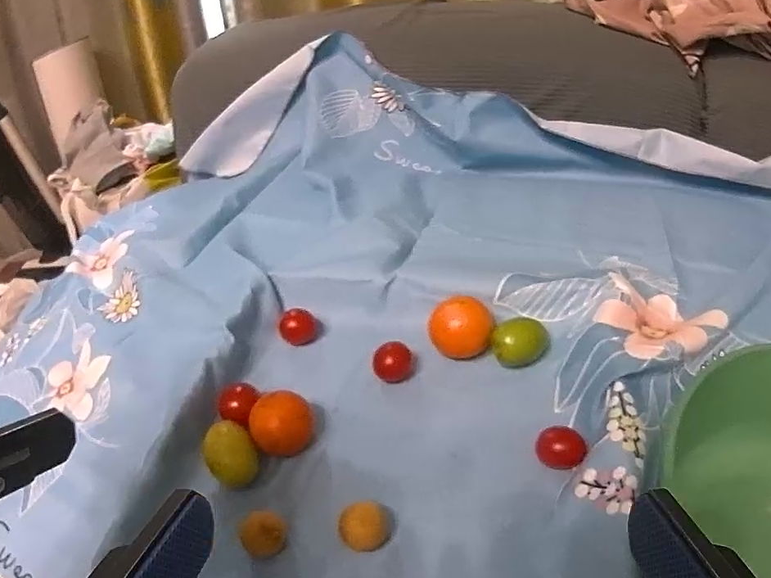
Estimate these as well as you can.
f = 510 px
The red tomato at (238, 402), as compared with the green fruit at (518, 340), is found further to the left in the image.
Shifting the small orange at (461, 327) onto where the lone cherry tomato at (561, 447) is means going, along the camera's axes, 2.1 in right, 2.8 in down and 2.6 in back.
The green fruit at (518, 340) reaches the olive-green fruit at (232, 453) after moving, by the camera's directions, 7.1 in left, 2.7 in down and 2.3 in back.
